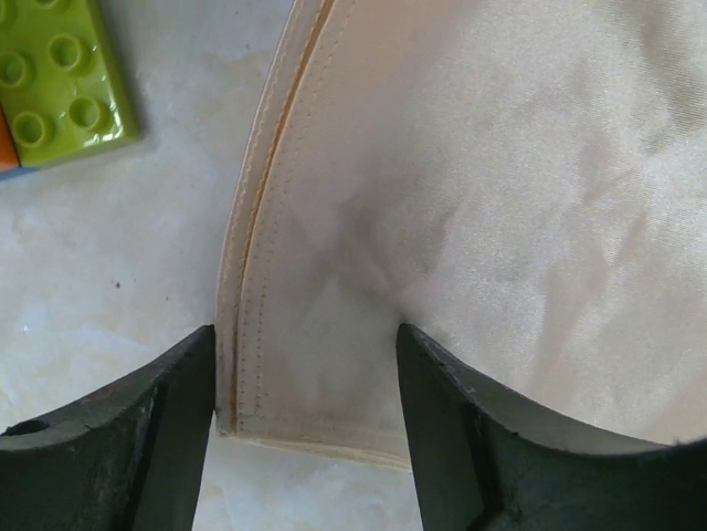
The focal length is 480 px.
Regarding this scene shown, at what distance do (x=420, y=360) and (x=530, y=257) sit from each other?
0.058 m

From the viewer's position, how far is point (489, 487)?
0.236 feet

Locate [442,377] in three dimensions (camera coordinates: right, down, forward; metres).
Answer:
(0.018, 0.023, 0.101)

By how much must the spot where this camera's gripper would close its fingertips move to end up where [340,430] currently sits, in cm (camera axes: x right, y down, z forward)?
(1.0, 3.2, 0.7)

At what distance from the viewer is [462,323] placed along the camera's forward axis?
0.154 m

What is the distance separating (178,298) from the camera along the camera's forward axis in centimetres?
14.6

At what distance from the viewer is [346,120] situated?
0.471 feet

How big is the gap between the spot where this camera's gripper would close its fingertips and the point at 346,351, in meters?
0.014

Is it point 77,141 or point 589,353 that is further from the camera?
point 589,353

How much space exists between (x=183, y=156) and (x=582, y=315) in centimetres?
13.4

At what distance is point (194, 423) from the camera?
0.112 m

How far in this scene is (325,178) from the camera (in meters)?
0.145

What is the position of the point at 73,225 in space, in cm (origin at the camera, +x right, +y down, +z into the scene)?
(-8.6, -1.2, 14.1)

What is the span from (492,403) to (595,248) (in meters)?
0.088

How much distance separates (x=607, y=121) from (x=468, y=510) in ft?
0.405

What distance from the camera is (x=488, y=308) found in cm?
15.4

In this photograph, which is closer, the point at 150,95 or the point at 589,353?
the point at 150,95

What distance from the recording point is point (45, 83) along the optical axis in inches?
4.84

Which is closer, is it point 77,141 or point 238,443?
point 77,141

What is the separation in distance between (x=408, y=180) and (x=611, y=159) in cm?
6.3

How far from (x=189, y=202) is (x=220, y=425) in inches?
2.75

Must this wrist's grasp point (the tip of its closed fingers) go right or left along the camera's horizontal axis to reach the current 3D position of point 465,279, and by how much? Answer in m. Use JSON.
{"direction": "right", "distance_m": 0.049}

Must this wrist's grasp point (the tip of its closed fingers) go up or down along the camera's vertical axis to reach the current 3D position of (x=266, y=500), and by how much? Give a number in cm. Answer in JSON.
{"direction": "down", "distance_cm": 5.7}

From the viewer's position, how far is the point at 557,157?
0.491 ft

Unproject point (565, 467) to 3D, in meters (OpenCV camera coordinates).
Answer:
(0.022, 0.021, 0.051)
